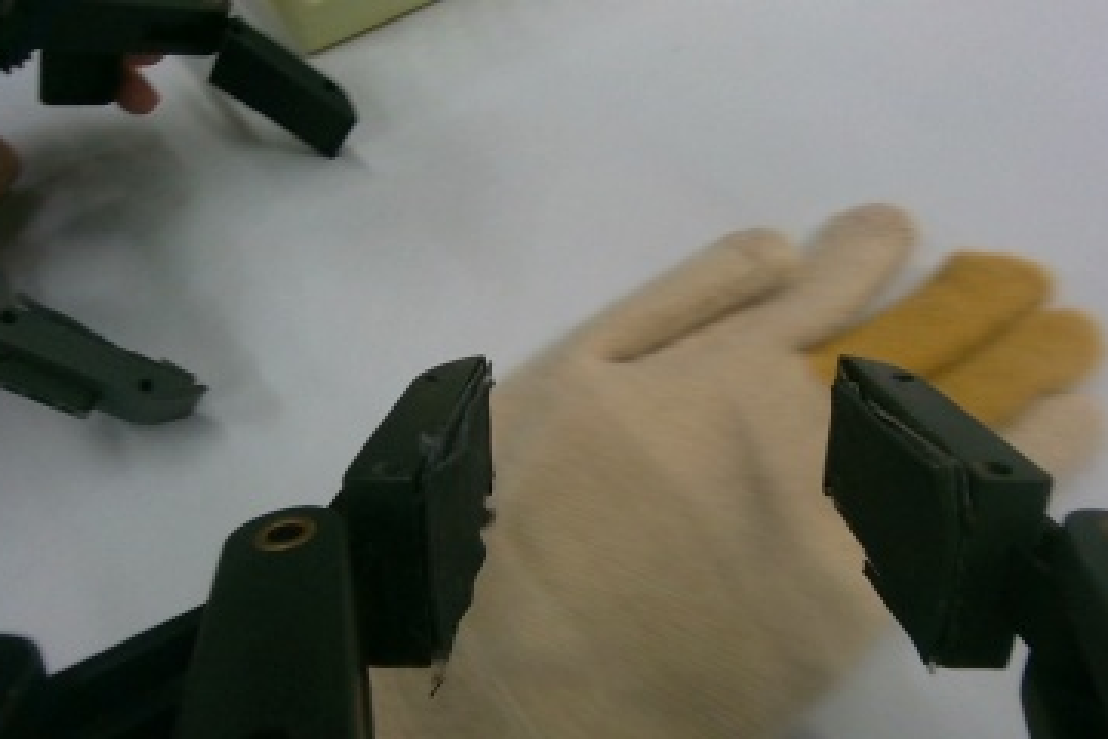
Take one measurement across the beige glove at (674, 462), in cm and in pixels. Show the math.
True size ~ 9.2 cm
Edges: (566, 343), (854, 660)
Size in the image = sqrt((854 - 566)**2 + (660 - 343)**2) = 428 px
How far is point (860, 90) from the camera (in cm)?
21.2
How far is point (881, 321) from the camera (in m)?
0.164
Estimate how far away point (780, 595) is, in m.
0.131
